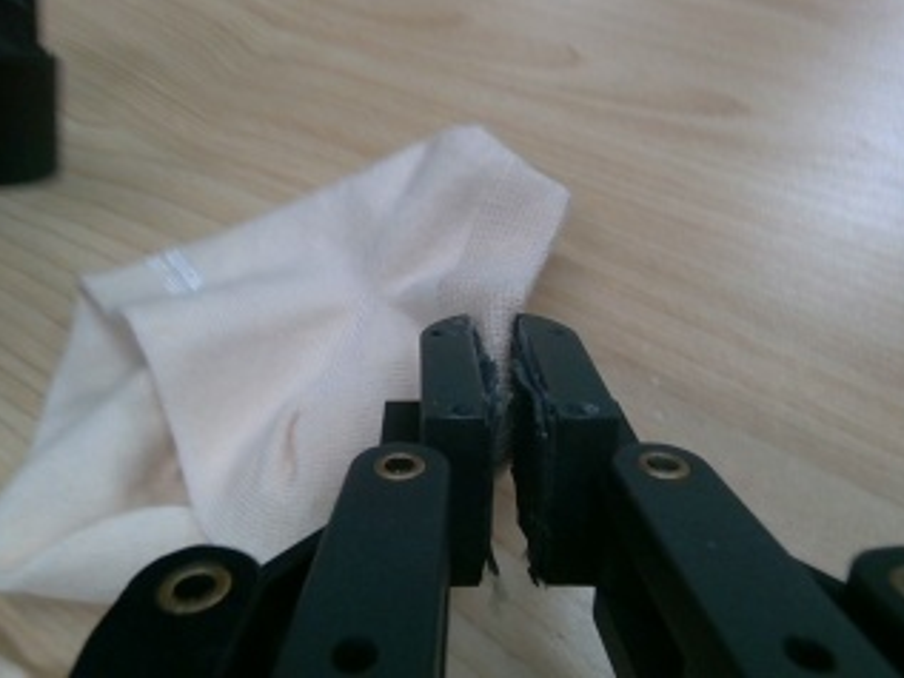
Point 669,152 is 0 cm above the tabletop.
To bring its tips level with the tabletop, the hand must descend 2 cm.
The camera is 12 cm above the tabletop.
